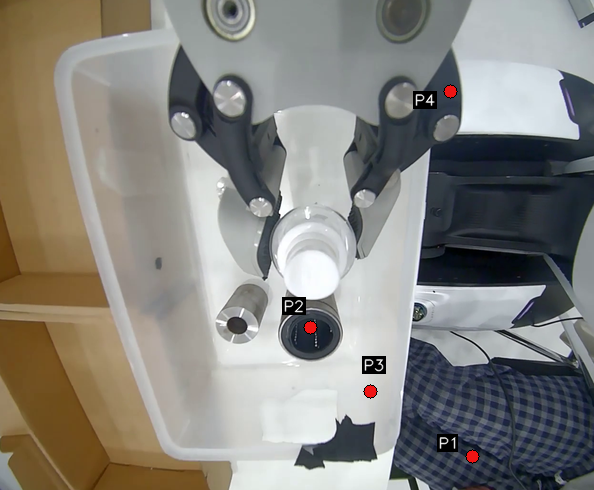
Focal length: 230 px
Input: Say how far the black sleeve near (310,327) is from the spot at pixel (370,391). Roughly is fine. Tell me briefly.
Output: About 10 centimetres, straight-line.
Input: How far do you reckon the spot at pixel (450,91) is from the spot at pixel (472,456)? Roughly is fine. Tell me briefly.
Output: Best guess: 65 centimetres.
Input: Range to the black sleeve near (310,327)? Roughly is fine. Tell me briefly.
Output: Roughly 21 centimetres.
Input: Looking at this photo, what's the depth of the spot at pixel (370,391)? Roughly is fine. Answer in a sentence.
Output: It's 22 centimetres away.
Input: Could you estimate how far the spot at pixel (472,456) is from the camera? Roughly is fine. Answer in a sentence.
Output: It's 39 centimetres away.
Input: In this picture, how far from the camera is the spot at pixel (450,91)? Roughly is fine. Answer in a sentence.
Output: It's roughly 6 centimetres from the lens.
